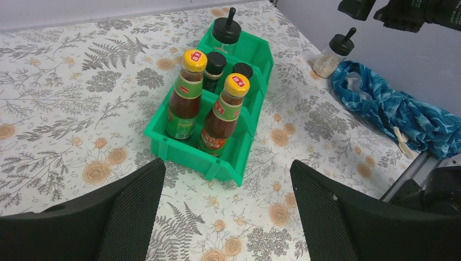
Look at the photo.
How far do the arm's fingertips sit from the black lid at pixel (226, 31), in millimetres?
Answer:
417 millimetres
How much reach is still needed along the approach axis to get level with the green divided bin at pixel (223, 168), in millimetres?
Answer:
122 millimetres
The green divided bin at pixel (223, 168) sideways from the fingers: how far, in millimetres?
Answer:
left by 12 millimetres
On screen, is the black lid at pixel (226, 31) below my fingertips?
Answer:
no
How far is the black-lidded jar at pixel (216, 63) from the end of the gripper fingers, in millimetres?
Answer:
329 millimetres
